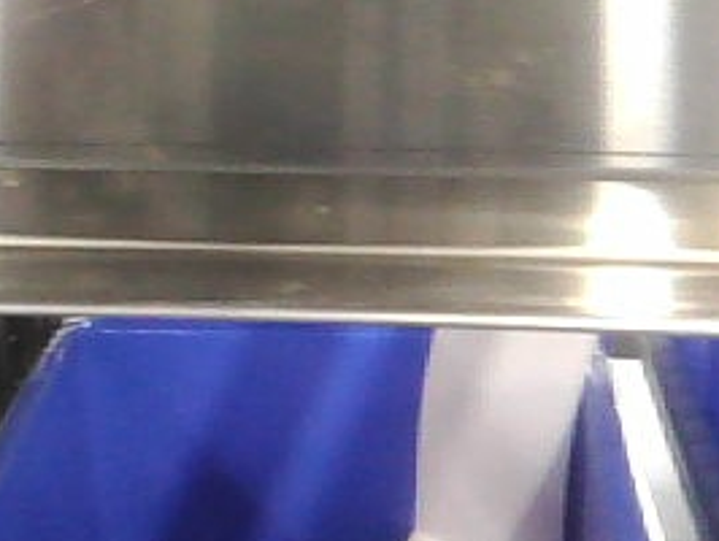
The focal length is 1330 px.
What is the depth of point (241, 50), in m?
0.246
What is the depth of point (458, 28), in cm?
24.1
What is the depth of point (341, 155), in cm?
25.0
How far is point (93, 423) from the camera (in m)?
0.876
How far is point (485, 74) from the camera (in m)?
0.242
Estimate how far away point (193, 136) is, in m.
0.251
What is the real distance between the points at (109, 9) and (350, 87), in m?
0.047
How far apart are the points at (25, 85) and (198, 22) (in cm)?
3.5
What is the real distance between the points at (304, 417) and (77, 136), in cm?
65.6
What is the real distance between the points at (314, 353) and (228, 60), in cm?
63.9
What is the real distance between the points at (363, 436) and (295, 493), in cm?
6.3
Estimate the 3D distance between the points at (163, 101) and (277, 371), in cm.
64.2
